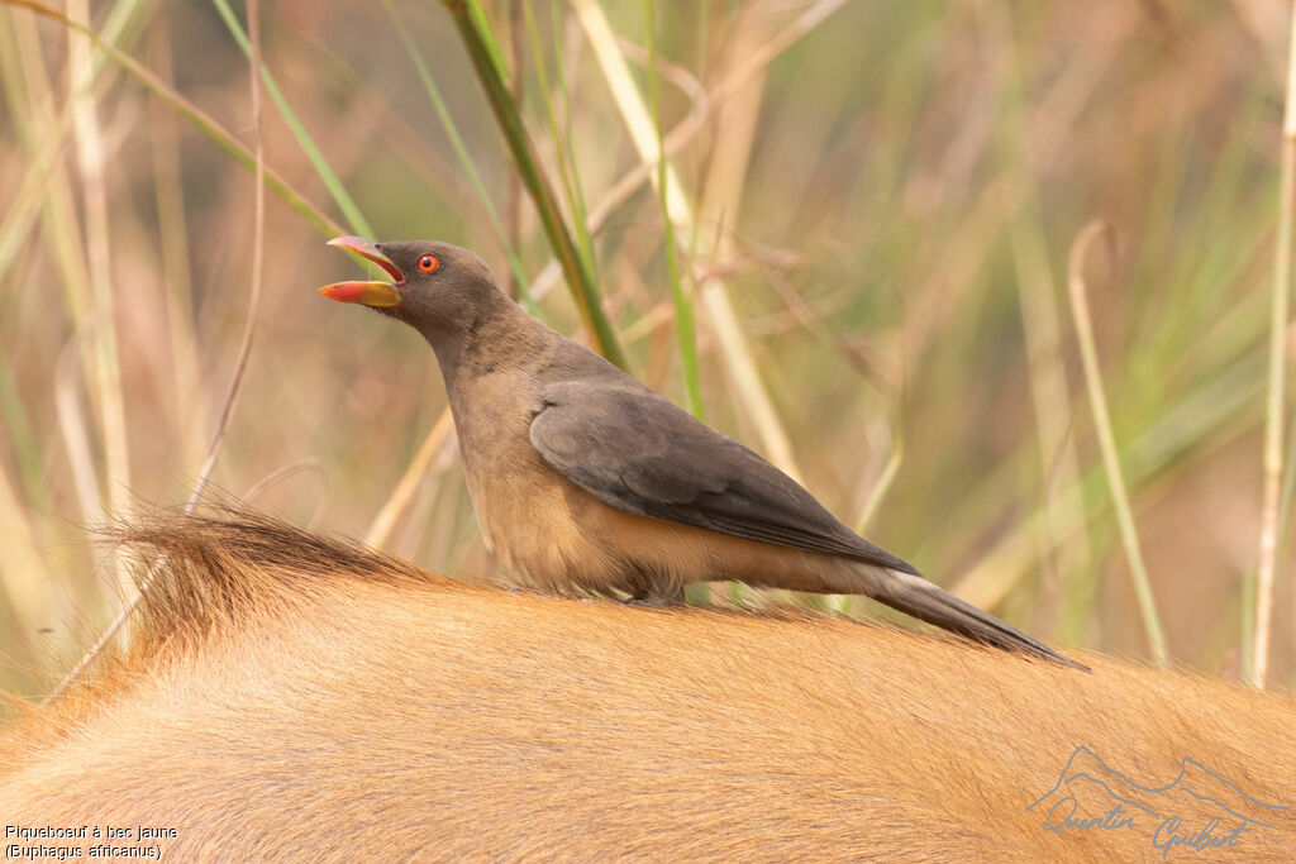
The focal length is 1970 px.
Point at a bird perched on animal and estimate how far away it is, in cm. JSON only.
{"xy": [622, 466], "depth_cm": 46.7}
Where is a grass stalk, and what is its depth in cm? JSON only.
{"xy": [1110, 439], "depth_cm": 58.3}
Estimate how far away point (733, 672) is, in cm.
39.4
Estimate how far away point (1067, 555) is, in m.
0.696
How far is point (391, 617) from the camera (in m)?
0.407
